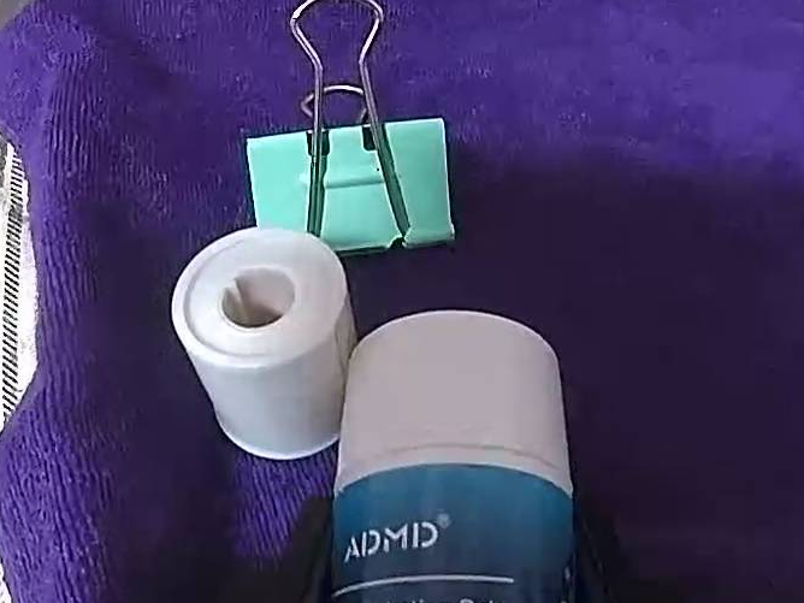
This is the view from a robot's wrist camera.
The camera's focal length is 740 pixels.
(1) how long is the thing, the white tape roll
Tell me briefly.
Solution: 4.1 centimetres end to end.
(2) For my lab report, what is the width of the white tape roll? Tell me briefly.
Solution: Looks like 2.6 centimetres.
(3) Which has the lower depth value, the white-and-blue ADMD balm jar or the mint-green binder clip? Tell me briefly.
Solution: Going with the white-and-blue ADMD balm jar.
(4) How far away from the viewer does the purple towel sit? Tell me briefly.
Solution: Roughly 15.8 centimetres from the viewpoint.
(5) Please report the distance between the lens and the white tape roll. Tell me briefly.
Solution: Depth: 10.9 centimetres.
